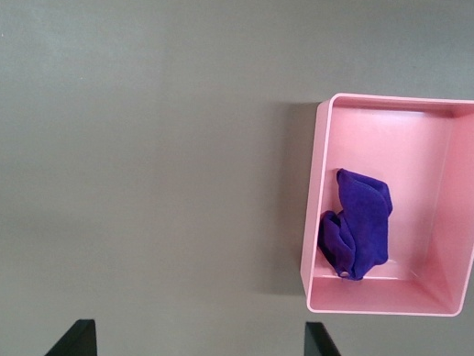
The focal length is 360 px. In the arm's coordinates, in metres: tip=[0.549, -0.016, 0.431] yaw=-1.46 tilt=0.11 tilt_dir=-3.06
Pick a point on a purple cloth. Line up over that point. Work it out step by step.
Purple cloth: at (352, 240)
Going straight down, the gripper lands at: (219, 177)
Offset right in the image ≈ 0.208 m
Offset up in the image ≈ -0.093 m
Image right, in the arm's axes = (cos(yaw), sin(yaw)) = (cos(-1.46), sin(-1.46)) = (0.111, -0.994)
Image up, in the arm's axes = (-sin(yaw), cos(yaw)) = (0.994, 0.111)
Move = offset right × image right + offset up × image up = 0.208 × (0.111, -0.994) + (-0.093) × (0.994, 0.111) = (-0.069, -0.217) m
Target = tip + move = (0.549, -0.016) + (-0.069, -0.217) = (0.480, -0.233) m
Length of the move = √((-0.069)² + (-0.217)²) = 0.228 m
Already lined up (within 0.02 m)? 0.228 ≥ 0.02, so no
